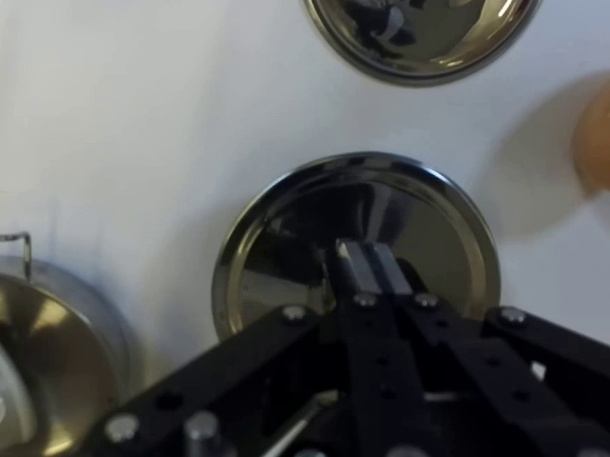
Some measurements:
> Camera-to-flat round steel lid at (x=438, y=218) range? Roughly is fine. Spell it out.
Eighteen centimetres.
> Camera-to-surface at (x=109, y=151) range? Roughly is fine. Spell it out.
Eighteen centimetres.
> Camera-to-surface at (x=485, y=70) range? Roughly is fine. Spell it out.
Nineteen centimetres.
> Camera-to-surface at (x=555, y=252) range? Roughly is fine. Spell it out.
Twenty-two centimetres.
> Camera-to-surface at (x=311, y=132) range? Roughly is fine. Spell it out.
Nineteen centimetres.
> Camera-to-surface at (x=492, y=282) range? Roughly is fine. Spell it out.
Nineteen centimetres.
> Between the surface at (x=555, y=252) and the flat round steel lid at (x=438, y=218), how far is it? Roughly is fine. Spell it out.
Seven centimetres.
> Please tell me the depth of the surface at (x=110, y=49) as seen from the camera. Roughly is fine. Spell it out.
Seventeen centimetres.
